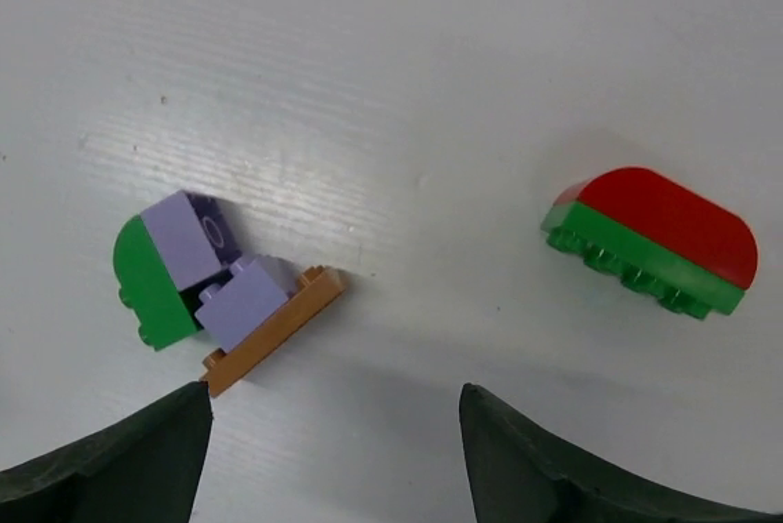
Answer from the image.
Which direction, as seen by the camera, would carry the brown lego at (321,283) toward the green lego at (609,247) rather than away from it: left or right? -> right
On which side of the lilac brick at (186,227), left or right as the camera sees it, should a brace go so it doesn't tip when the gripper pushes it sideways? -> left
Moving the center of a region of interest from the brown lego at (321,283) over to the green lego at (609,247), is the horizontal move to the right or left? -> right
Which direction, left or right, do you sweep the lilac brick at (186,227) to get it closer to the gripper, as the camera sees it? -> right
